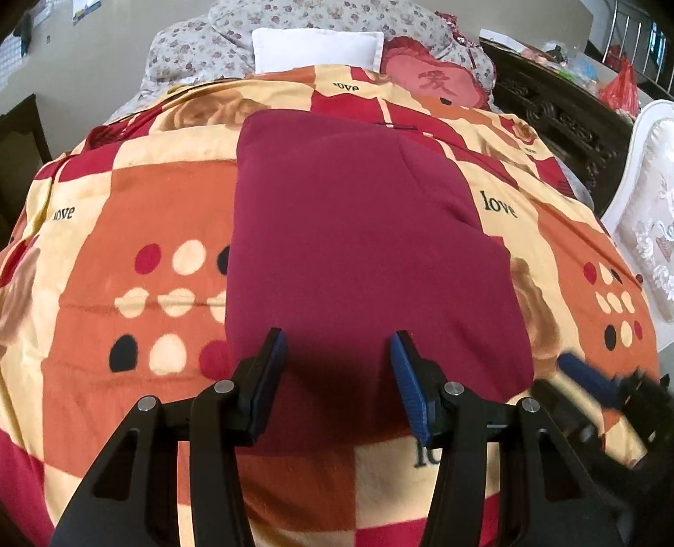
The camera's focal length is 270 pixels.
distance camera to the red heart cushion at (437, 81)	668 millimeters
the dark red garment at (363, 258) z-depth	146 millimeters
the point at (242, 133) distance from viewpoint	218 millimeters
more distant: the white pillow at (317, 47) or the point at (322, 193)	The white pillow at (317, 47)
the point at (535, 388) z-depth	115 millimeters
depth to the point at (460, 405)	66 millimeters
